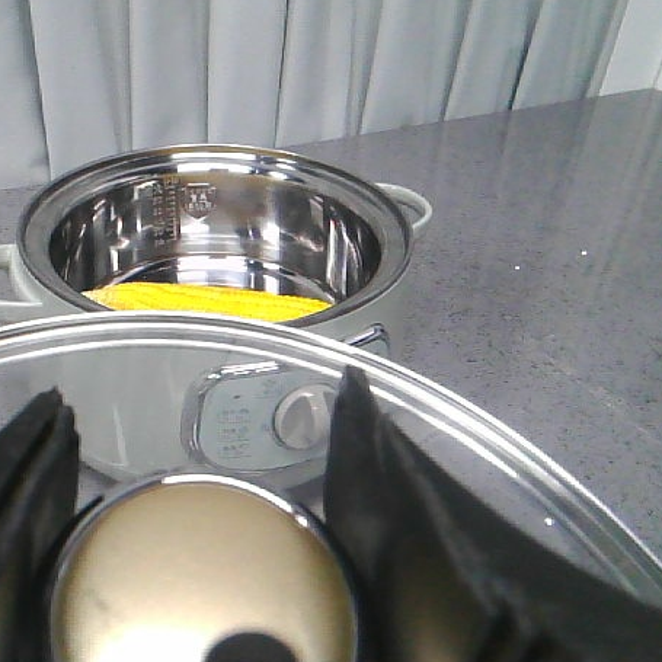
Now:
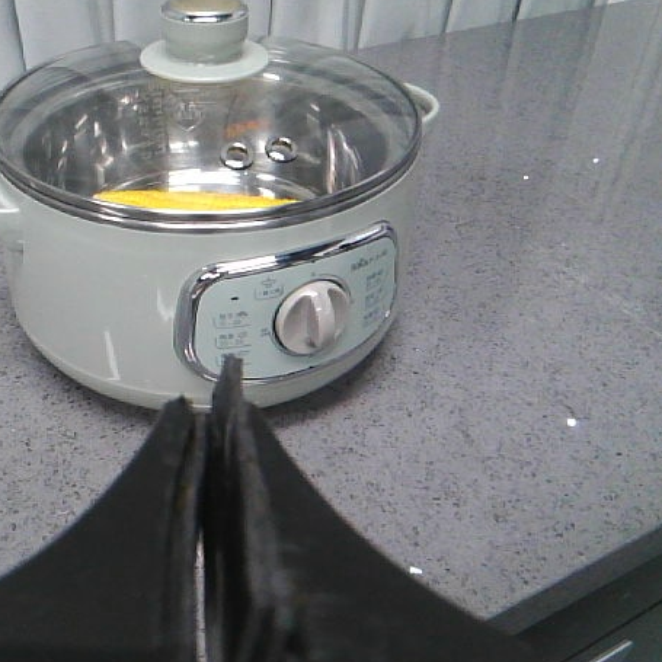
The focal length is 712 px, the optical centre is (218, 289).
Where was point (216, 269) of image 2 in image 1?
[221, 371]
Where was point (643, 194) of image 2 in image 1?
[629, 288]
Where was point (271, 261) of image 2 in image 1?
[271, 365]
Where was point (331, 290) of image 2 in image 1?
[326, 392]
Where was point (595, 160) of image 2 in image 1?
[584, 253]
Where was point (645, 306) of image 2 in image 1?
[627, 401]
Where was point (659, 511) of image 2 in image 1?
hidden
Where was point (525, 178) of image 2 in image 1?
[517, 268]
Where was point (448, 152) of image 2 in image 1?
[444, 239]
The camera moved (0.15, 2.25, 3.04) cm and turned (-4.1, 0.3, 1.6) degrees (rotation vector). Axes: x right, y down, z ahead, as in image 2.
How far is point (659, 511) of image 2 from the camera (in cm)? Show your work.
Same point in image 1: hidden, so can't triangulate
Depth by eye ≈ 35.0 cm
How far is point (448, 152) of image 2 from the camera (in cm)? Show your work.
Same point in image 1: (444, 239)
Lens distortion: small
With the camera's turn undone = (444, 239) rotated by (4.1, -0.3, -1.6) degrees = (439, 181)
Disparity in y = 181 − 152 = 29 px
Pixels from centre = 181 − 289 = -108 px
Depth = (focal length × move down − pixels from centre × move ahead) ÷ disparity = (712 × 2.25 − (-108) × 3.04) ÷ 29 = (1602 − (-328.32)) ÷ 29 = 1930.32 ÷ 29 = 66.6 cm
